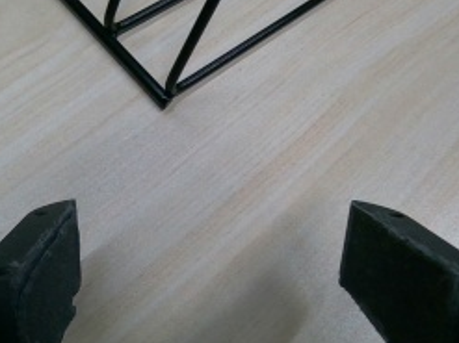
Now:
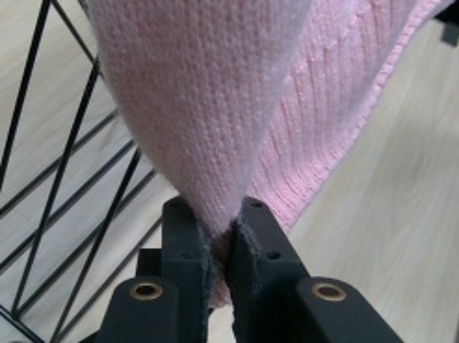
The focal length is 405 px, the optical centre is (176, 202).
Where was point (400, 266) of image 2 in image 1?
out of view
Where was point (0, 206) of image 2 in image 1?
out of view
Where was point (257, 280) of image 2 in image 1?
on the gripper
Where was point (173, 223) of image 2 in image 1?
on the gripper
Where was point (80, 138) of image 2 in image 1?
out of view
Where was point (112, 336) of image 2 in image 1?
on the gripper
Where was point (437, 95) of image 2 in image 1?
out of view
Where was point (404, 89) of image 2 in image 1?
out of view
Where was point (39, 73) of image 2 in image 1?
out of view
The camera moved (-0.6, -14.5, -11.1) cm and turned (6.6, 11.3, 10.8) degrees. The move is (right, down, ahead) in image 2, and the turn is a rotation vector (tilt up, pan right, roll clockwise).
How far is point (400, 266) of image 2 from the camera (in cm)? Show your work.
In image 1: out of view, so can't triangulate
Depth: about 33.4 cm
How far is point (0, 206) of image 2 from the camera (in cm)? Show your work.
In image 1: out of view, so can't triangulate
Depth: about 30.2 cm
